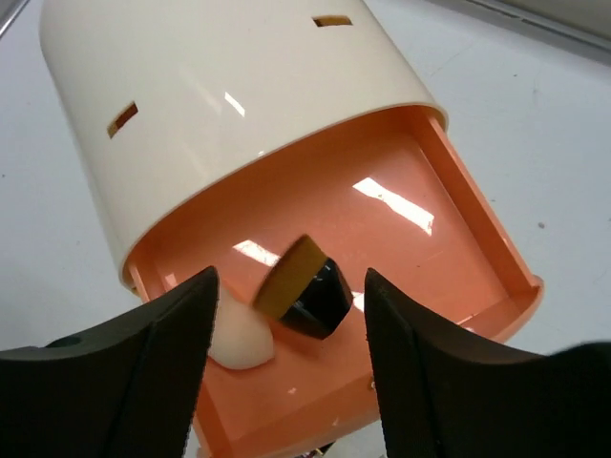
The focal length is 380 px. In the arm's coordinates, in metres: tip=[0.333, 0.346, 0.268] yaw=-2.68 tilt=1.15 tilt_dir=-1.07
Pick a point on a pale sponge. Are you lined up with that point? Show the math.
Pale sponge: at (242, 341)
Going straight down, the gripper lands at: (297, 285)
Offset right in the image ≈ -0.030 m
Offset up in the image ≈ -0.026 m
Image right, in the arm's axes = (cos(yaw), sin(yaw)) = (cos(-2.68), sin(-2.68)) = (-0.895, -0.445)
Image up, in the arm's axes = (-sin(yaw), cos(yaw)) = (0.445, -0.895)
Move = offset right · image right + offset up · image up = -0.030 · (-0.895, -0.445) + (-0.026) · (0.445, -0.895) = (0.015, 0.037) m
Goal = tip + move = (0.333, 0.346) + (0.015, 0.037) = (0.348, 0.383) m
Length of the move = √(0.015² + 0.037²) = 0.040 m
Lined up (within 0.02 m)? 0.040 ≥ 0.02, so no
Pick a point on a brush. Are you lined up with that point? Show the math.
Brush: at (304, 293)
Going straight down, the gripper lands at: (297, 285)
Offset right in the image ≈ 0.004 m
Offset up in the image ≈ -0.004 m
Image right, in the arm's axes = (cos(yaw), sin(yaw)) = (cos(-2.68), sin(-2.68)) = (-0.895, -0.445)
Image up, in the arm's axes = (-sin(yaw), cos(yaw)) = (0.445, -0.895)
Move = offset right · image right + offset up · image up = 0.004 · (-0.895, -0.445) + (-0.004) · (0.445, -0.895) = (-0.005, 0.002) m
Goal = tip + move = (0.333, 0.346) + (-0.005, 0.002) = (0.328, 0.348) m
Length of the move = √((-0.005)² + 0.002²) = 0.005 m
Lined up (within 0.02 m)? 0.005 < 0.02, so yes
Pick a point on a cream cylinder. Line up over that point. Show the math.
Cream cylinder: at (179, 91)
Going straight down, the gripper lands at: (297, 285)
Offset right in the image ≈ -0.053 m
Offset up in the image ≈ 0.084 m
Image right, in the arm's axes = (cos(yaw), sin(yaw)) = (cos(-2.68), sin(-2.68)) = (-0.895, -0.445)
Image up, in the arm's axes = (-sin(yaw), cos(yaw)) = (0.445, -0.895)
Move = offset right · image right + offset up · image up = -0.053 · (-0.895, -0.445) + 0.084 · (0.445, -0.895) = (0.085, -0.052) m
Goal = tip + move = (0.333, 0.346) + (0.085, -0.052) = (0.418, 0.294) m
Length of the move = √(0.085² + (-0.052)²) = 0.100 m
Lined up already (within 0.02 m)? 0.100 ≥ 0.02, so no
